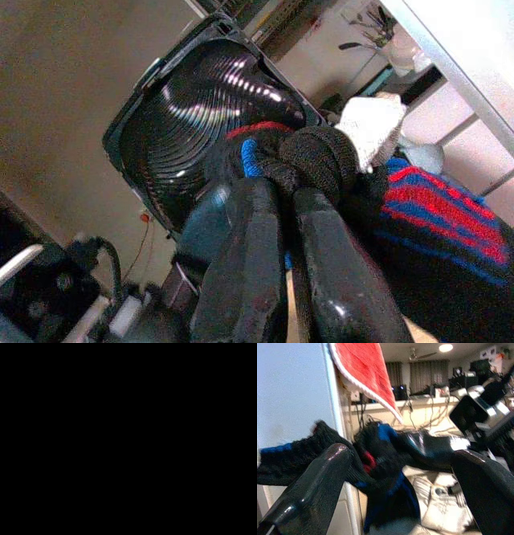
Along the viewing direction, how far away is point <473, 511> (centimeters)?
8
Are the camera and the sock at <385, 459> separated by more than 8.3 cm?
Yes.
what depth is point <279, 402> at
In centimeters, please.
25
